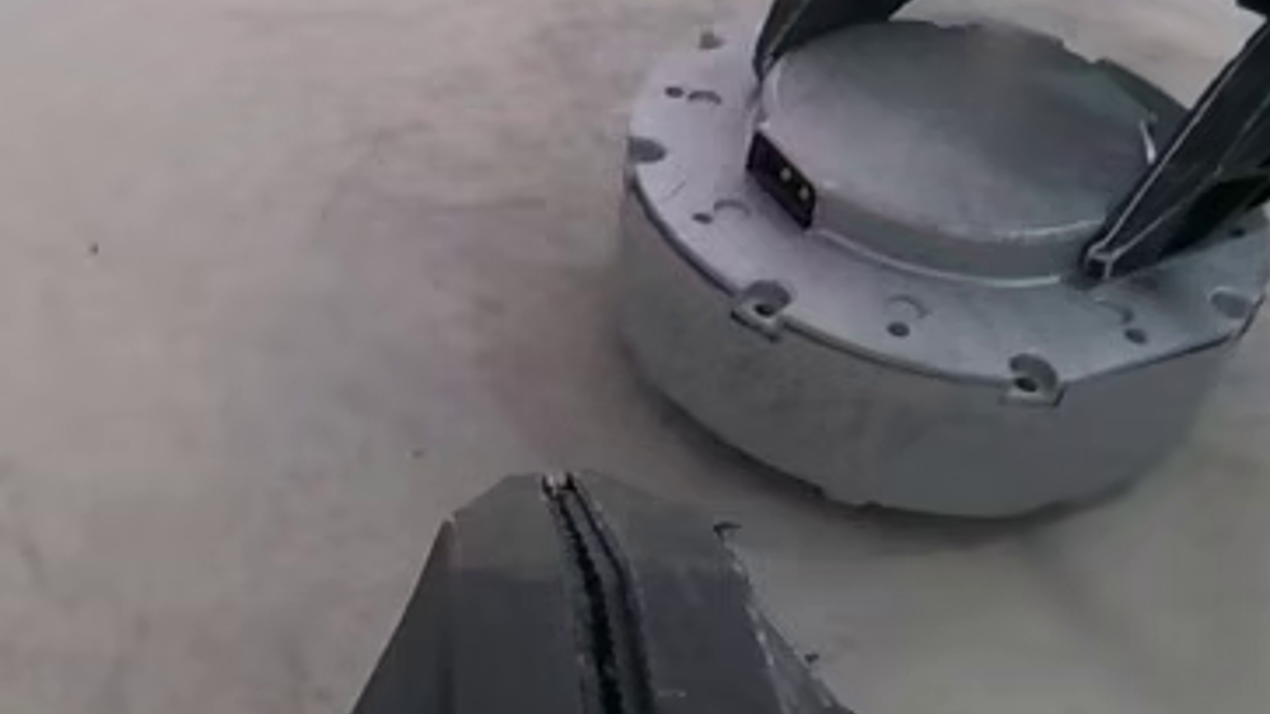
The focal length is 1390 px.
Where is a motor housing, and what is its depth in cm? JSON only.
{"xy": [890, 407], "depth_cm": 18.0}
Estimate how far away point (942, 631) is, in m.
0.178
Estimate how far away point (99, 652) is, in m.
0.174
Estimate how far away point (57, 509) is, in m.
0.192
